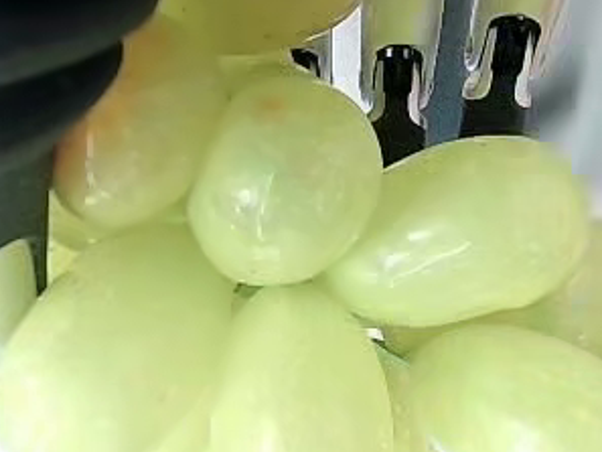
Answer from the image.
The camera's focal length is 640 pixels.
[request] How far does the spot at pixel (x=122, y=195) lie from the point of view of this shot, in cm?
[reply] ~7.5cm.
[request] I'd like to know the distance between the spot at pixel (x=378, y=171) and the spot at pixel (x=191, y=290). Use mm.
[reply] ~28mm.
